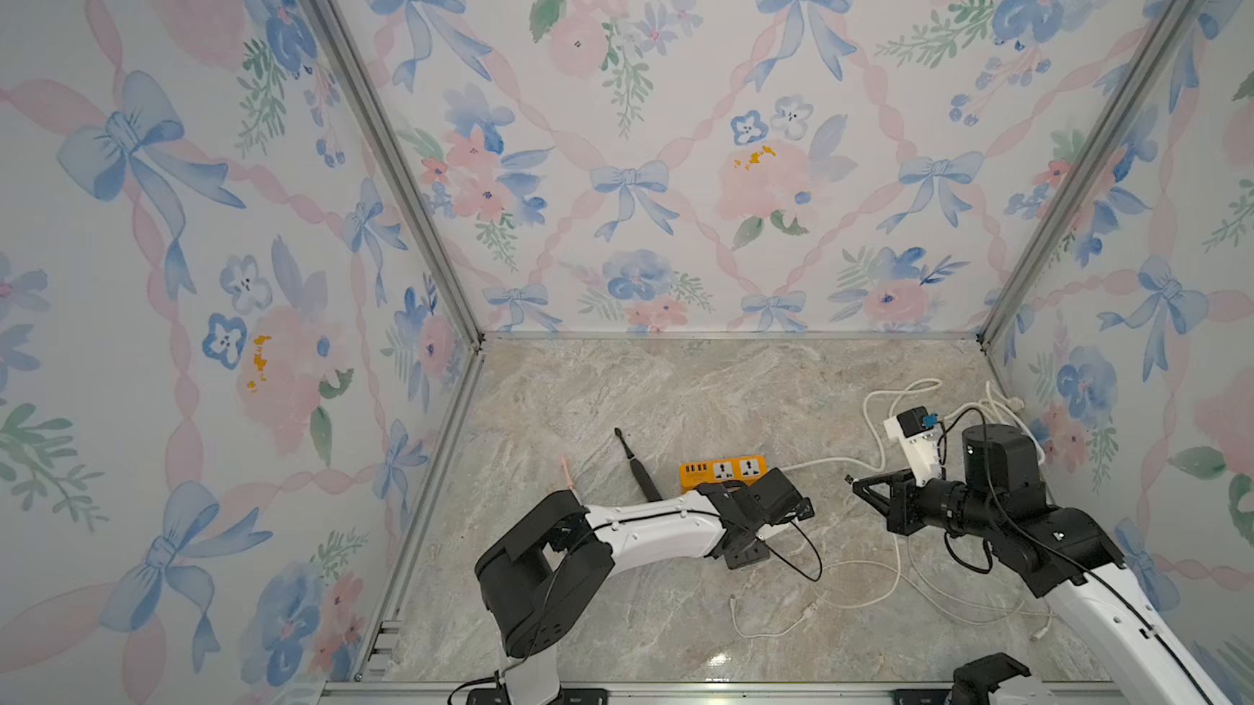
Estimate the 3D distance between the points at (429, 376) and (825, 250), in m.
0.845
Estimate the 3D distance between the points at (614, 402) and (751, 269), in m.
0.400
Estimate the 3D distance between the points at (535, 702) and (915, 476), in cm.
52.0
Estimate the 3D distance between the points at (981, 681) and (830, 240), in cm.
78.3
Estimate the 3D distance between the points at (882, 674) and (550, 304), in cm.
95.5
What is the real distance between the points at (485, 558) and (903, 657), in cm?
64.5
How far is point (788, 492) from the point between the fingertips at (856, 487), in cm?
10.3
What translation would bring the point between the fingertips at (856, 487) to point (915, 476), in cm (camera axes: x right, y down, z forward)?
4.4, -3.0, -9.1
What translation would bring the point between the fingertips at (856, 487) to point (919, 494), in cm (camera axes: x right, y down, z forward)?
4.9, -0.9, -9.4
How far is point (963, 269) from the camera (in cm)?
113.1
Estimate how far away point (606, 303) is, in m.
1.199
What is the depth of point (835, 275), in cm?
114.5
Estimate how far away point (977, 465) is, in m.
0.574
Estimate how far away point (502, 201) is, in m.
1.011
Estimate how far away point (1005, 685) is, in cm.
64.5
